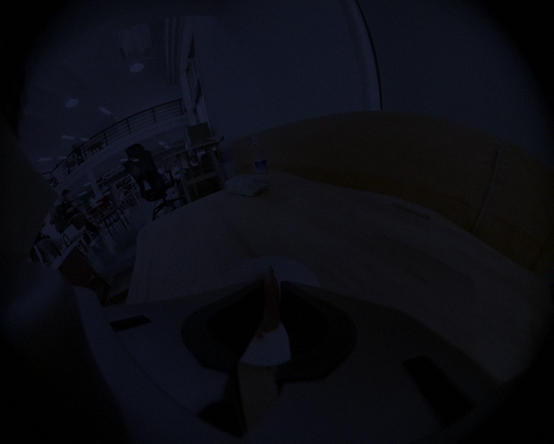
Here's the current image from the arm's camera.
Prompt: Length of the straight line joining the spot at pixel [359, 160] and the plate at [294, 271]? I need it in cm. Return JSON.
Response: {"estimate_cm": 45.7}

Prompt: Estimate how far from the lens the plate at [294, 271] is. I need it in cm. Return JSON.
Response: {"estimate_cm": 19.8}

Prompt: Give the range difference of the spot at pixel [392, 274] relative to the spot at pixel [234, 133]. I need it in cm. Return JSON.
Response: {"estimate_cm": -108.5}

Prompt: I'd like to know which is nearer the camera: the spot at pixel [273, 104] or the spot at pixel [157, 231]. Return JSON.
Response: {"estimate": "spot at pixel [157, 231]"}

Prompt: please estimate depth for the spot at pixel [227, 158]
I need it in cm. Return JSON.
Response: {"estimate_cm": 165.3}

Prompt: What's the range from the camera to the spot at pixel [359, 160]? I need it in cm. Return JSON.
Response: {"estimate_cm": 40.9}

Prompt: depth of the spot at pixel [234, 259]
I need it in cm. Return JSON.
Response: {"estimate_cm": 24.8}

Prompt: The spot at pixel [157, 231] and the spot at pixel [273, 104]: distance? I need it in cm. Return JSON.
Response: {"estimate_cm": 90.5}

